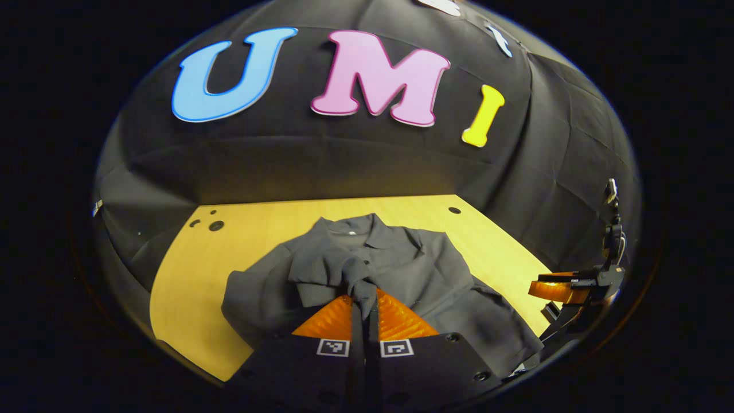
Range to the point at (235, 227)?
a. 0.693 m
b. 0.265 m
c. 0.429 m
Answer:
c. 0.429 m
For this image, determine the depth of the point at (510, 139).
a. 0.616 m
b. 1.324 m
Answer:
a. 0.616 m
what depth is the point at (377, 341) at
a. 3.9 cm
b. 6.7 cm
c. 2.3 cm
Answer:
b. 6.7 cm
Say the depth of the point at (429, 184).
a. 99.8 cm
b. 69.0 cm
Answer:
b. 69.0 cm
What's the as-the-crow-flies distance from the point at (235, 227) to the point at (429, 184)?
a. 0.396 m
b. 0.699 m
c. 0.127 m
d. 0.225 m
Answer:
b. 0.699 m
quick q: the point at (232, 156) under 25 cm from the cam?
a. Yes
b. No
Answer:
b. No
